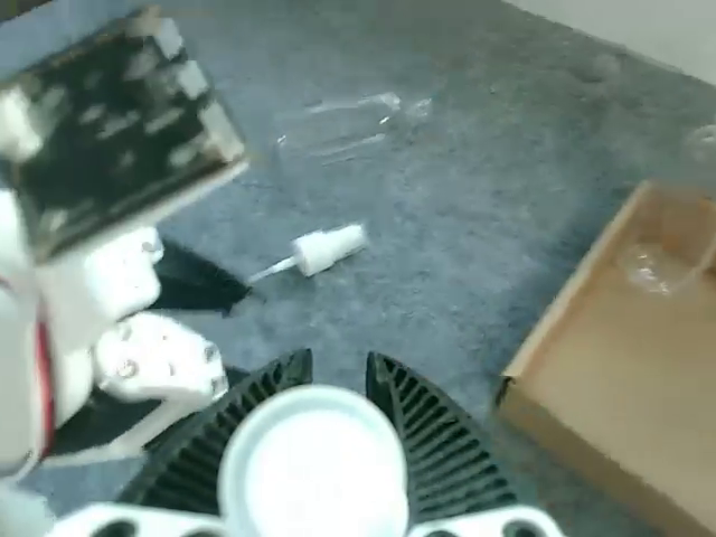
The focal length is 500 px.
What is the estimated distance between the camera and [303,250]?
0.919ft

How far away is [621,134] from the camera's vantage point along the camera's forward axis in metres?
0.356

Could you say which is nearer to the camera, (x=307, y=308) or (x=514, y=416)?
(x=514, y=416)

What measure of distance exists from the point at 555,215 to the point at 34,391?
28.7 centimetres

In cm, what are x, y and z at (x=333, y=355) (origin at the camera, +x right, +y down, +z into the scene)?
(-1.9, 4.5, 26.5)

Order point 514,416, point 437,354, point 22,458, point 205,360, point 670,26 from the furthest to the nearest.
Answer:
point 670,26, point 437,354, point 514,416, point 205,360, point 22,458

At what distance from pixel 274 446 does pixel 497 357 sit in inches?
7.69

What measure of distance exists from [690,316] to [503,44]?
0.271m

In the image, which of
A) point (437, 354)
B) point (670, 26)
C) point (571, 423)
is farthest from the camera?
point (670, 26)

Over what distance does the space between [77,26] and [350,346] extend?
1.399ft

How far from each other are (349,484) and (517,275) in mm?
229

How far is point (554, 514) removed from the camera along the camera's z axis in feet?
0.714

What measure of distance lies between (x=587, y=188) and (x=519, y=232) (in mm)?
60

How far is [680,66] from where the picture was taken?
39.2 cm

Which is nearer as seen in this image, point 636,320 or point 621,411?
point 621,411

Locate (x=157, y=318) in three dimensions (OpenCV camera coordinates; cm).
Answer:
(-5.5, 1.3, 13.0)

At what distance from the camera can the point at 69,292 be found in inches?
4.17

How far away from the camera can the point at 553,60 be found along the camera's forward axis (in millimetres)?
409

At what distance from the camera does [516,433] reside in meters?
0.238

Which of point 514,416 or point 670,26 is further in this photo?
point 670,26

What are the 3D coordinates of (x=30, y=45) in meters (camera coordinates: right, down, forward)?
(-0.307, -0.202, 0.454)

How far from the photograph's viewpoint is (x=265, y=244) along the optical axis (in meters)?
0.311

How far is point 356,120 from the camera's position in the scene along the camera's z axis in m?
0.377
